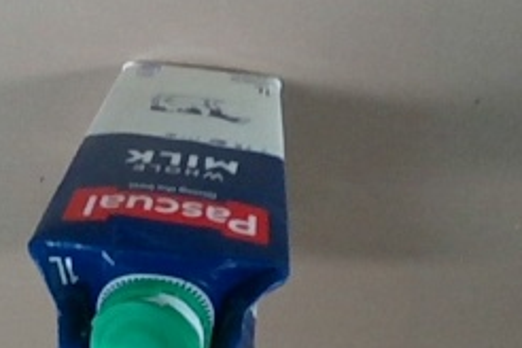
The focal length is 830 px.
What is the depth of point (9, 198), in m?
0.420
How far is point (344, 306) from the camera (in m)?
0.436
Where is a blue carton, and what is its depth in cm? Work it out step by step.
Pixel: (158, 245)
Edges: (41, 269), (276, 285)
Apparent size = √((276 − 41)² + (285 − 269)²) = 236 px
Actual size ≈ 6.2 cm
Distance = focal length × actual size ÷ apparent size = 830 × 6.2 ÷ 236 = 21.8 cm
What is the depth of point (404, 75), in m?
0.392
